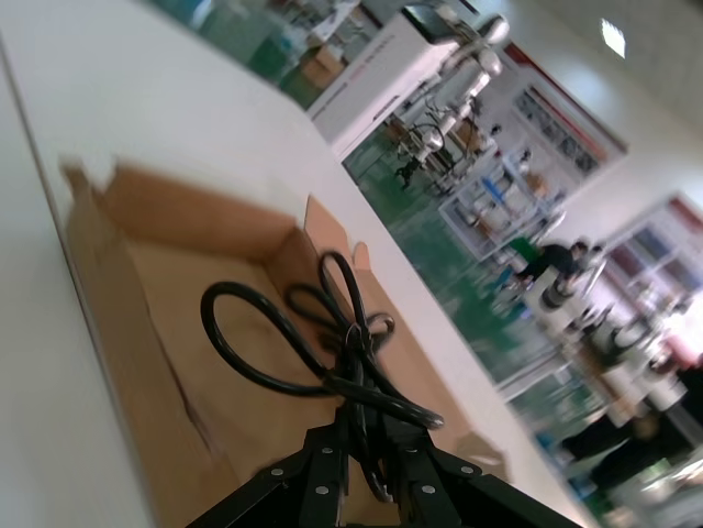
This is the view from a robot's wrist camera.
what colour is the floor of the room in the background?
green

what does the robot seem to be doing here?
moving a bundled cable at a box

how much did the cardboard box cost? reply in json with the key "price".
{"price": "can't tell from the photo"}

depth check: the surface at (594, 433) vs the spot @ (166, 298), which is farther
The surface at (594, 433).

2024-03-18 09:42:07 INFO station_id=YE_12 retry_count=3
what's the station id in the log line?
the station id is YE_12.

